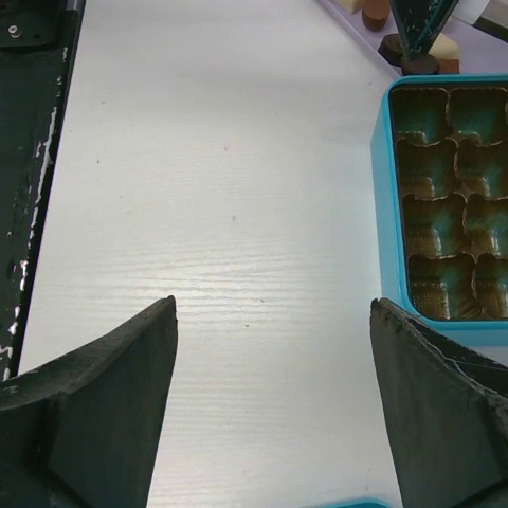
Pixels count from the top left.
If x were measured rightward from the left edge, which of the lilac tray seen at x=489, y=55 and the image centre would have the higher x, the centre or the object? the object
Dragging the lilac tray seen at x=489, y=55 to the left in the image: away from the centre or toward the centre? toward the centre
